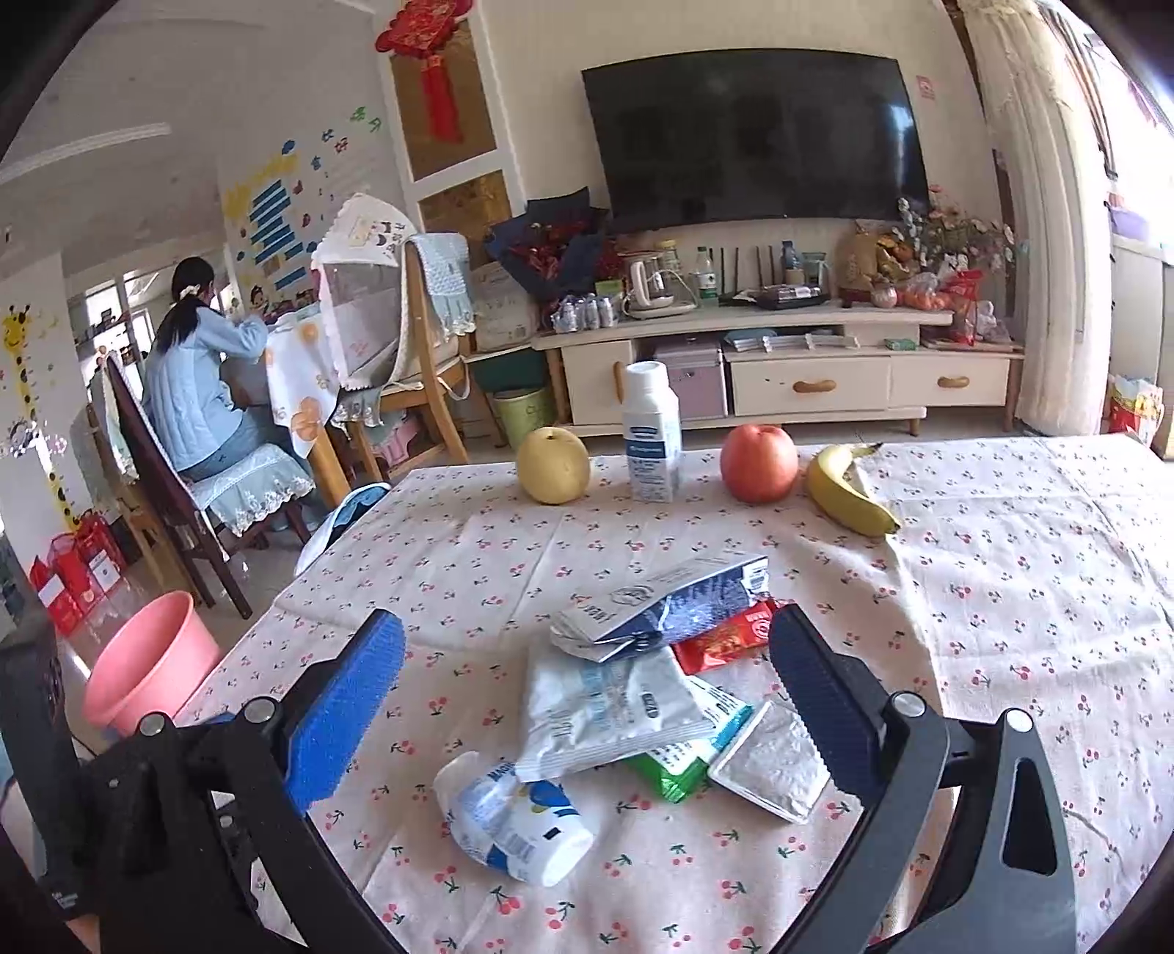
Input: From the viewpoint of the camera, is the banana to the right or left of the white bottle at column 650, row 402?
Output: right
Input: Is the apple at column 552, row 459 too wide to fit between gripper fingers that open to 39mm? Yes or no?
Output: yes
Input: Using the apple as the anchor, say whether the banana is right or left of it in the image.
Output: right
